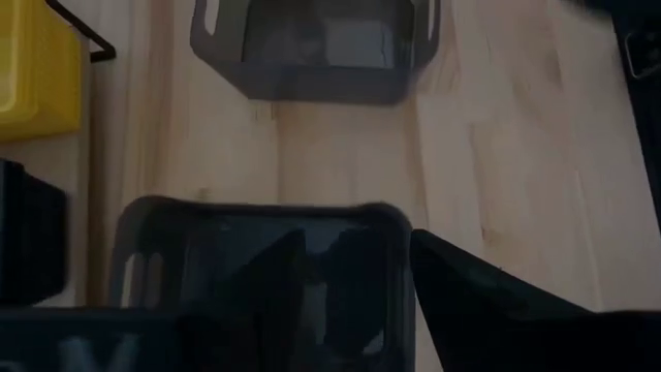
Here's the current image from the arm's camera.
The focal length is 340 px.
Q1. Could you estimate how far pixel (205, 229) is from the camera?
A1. 31.6cm.

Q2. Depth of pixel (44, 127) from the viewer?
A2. 28.2cm or so.

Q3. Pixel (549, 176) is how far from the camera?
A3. The depth is 31.4cm.

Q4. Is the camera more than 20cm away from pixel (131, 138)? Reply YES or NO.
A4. YES

